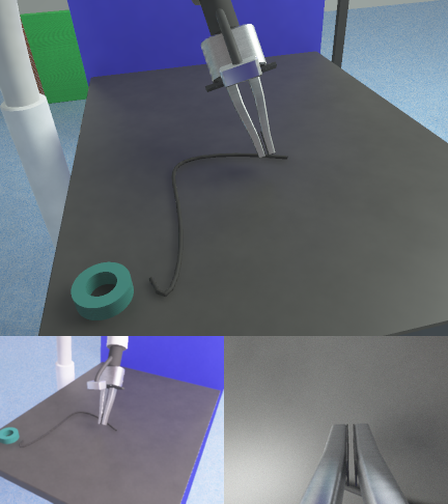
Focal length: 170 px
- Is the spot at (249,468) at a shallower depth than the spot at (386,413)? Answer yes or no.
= no
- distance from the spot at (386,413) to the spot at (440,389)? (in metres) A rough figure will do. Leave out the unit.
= 0.04
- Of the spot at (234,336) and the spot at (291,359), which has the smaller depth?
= spot at (291,359)
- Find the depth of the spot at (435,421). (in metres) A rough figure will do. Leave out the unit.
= 0.12
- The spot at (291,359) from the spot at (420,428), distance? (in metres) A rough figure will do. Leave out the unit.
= 0.14
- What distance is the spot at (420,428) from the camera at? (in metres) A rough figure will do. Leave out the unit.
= 0.13
